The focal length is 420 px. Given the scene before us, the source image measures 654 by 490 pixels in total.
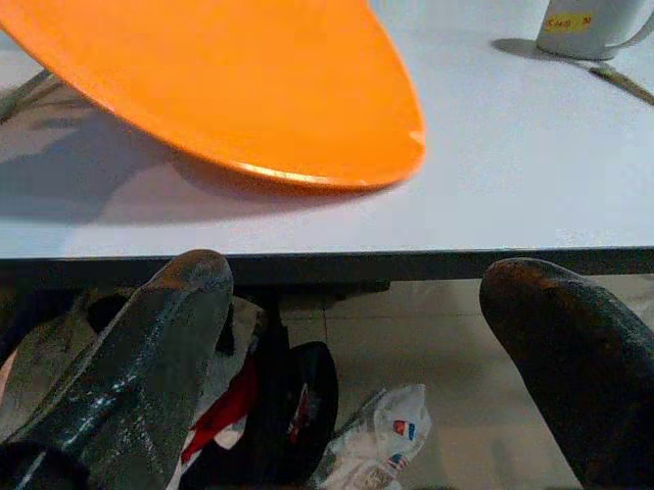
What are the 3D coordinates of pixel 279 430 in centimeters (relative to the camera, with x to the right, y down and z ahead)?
(-7.6, 30.9, 66.9)

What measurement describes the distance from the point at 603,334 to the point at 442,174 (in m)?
0.149

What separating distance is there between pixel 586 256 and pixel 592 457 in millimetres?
122

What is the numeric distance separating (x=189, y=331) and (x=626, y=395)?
0.230 feet

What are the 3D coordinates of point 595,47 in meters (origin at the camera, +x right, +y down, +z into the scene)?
(0.248, -0.177, 0.380)

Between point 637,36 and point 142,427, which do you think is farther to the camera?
point 637,36

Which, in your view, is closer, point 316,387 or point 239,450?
point 239,450

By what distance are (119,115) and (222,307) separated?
0.281 ft

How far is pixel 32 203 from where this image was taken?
0.173 m

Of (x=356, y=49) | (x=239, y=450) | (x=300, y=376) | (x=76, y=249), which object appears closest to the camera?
(x=76, y=249)

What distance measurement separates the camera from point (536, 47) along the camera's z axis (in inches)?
16.55

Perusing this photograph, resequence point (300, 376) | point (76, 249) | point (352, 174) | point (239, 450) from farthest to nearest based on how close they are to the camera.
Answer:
point (300, 376), point (239, 450), point (352, 174), point (76, 249)

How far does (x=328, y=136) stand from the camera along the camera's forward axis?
0.212 metres

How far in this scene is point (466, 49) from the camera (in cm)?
40.3

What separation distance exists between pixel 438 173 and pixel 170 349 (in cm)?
17.1

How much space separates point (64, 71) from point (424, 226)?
0.139 m

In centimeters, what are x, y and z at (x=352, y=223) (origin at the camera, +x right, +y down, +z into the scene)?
(1.1, -0.7, 17.2)

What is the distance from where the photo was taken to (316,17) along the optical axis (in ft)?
0.913

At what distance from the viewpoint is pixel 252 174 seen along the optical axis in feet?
0.537

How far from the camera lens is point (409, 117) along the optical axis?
0.788 feet

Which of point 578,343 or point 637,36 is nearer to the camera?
point 578,343

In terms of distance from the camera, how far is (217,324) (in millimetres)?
91

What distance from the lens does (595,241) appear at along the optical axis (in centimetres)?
16.9
